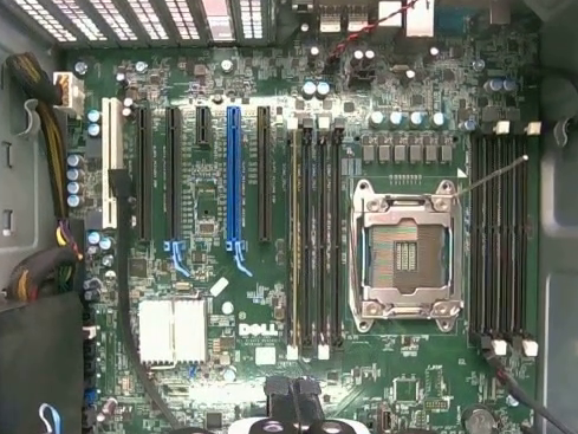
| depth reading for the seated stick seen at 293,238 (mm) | 314 |
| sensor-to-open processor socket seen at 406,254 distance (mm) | 319 |
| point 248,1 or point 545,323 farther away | point 545,323 |
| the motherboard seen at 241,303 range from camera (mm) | 315 |
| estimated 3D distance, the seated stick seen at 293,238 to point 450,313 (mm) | 117 |
